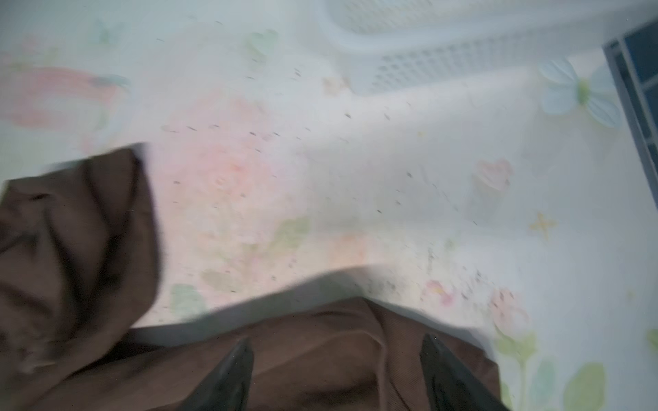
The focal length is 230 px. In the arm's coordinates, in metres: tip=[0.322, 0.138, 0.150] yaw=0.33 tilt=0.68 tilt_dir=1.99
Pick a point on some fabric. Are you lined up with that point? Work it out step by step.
Fabric: at (337, 356)
Where the gripper would land if lowered straight down: (338, 299)
Offset right in the picture: about -0.003 m
Offset up in the picture: about -0.048 m
Picture right, in the arm's axes = (cos(yaw), sin(yaw)) = (cos(0.33), sin(0.33)) = (0.946, 0.324)
Picture up, in the arm's axes = (-sin(yaw), cos(yaw)) = (-0.324, 0.946)
Move = offset right * picture right + offset up * picture up = -0.003 * (0.946, 0.324) + (-0.048) * (-0.324, 0.946) = (0.013, -0.046) m
Target = tip + move = (0.322, 0.138) + (0.013, -0.046) = (0.335, 0.092) m
Length of the move = sqrt(0.013^2 + (-0.046)^2) = 0.048 m
Lined up (within 0.02 m)? 0.048 >= 0.02, so no
